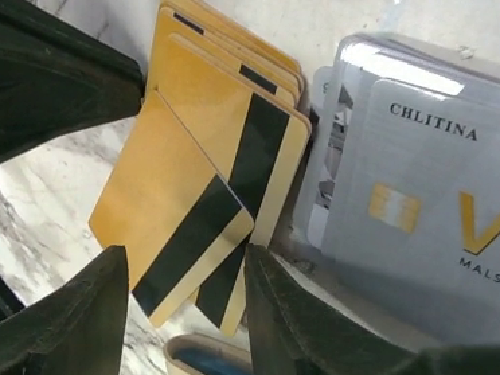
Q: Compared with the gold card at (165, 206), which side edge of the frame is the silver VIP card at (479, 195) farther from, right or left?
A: left
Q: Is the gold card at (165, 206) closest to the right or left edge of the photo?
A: left
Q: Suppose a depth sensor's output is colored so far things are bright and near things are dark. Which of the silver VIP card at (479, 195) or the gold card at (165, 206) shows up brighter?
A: the gold card
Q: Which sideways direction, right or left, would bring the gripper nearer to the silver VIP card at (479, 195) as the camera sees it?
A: right
